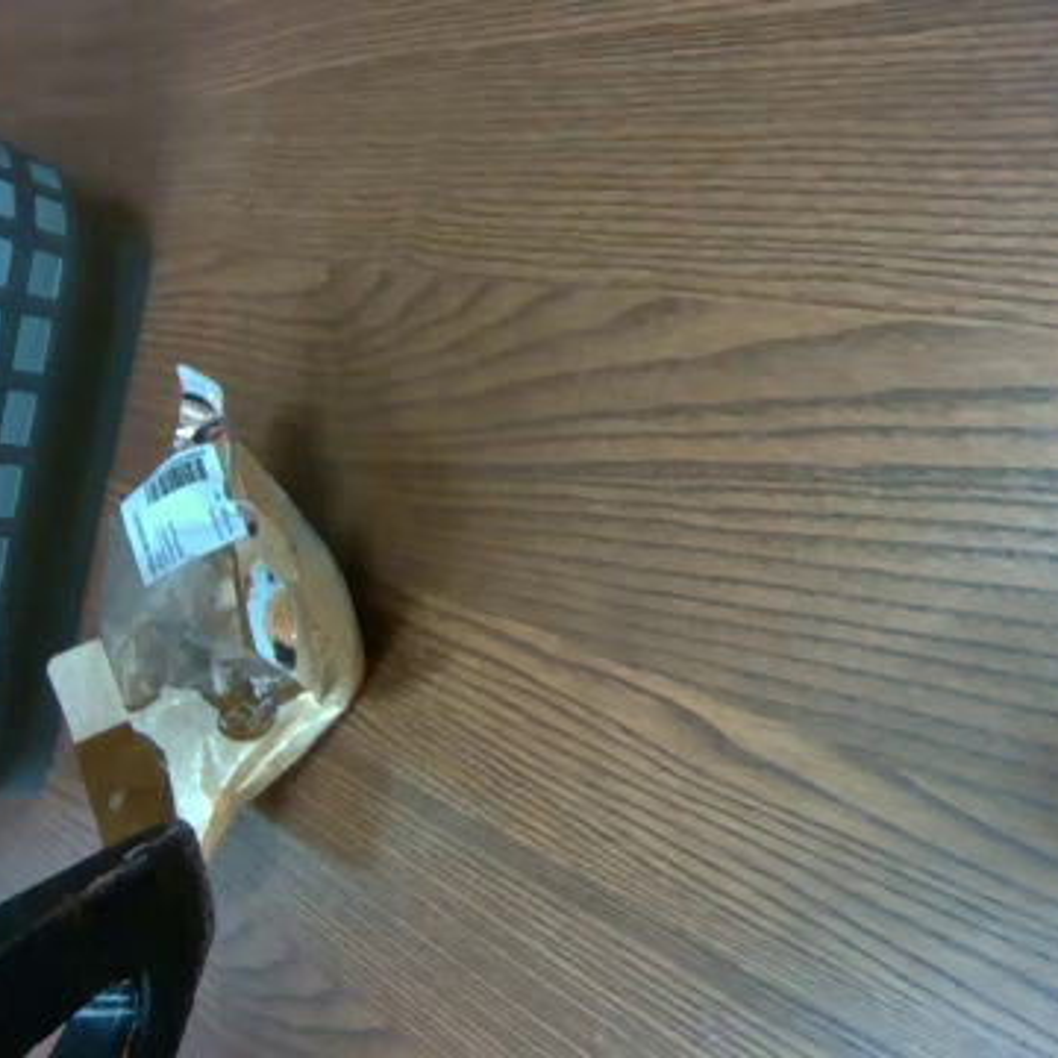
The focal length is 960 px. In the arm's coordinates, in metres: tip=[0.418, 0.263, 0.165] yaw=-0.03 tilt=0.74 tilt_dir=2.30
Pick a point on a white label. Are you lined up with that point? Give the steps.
White label: pixel (180, 515)
Spot straight below the gripper: (1033, 714)
Offset right in the picture ≈ -0.283 m
Offset up in the picture ≈ 0.059 m
Picture right, in the arm's axes = (cos(yaw), sin(yaw)) = (cos(-0.03), sin(-0.03)) = (1.000, -0.030)
Picture up, in the arm's axes = (-sin(yaw), cos(yaw)) = (0.030, 1.000)
Move = offset right × picture right + offset up × picture up = -0.283 × (1.000, -0.030) + 0.059 × (0.030, 1.000) = (-0.281, 0.067) m
Goal = tip + move = (0.418, 0.263) + (-0.281, 0.067) = (0.137, 0.330) m
Length of the move = √((-0.281)² + 0.067²) = 0.289 m
Lined up (within 0.02 m)? 0.289 ≥ 0.02, so no
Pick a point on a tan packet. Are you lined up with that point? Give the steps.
Tan packet: pixel (224, 603)
Spot straight below the gripper: (1033, 714)
Offset right in the picture ≈ -0.269 m
Offset up in the picture ≈ 0.026 m
Picture right, in the arm's axes = (cos(yaw), sin(yaw)) = (cos(-0.03), sin(-0.03)) = (1.000, -0.030)
Picture up, in the arm's axes = (-sin(yaw), cos(yaw)) = (0.030, 1.000)
Move = offset right × picture right + offset up × picture up = -0.269 × (1.000, -0.030) + 0.026 × (0.030, 1.000) = (-0.268, 0.034) m
Goal = tip + move = (0.418, 0.263) + (-0.268, 0.034) = (0.150, 0.297) m
Length of the move = √((-0.268)² + 0.034²) = 0.270 m
Lined up (within 0.02 m)? 0.270 ≥ 0.02, so no
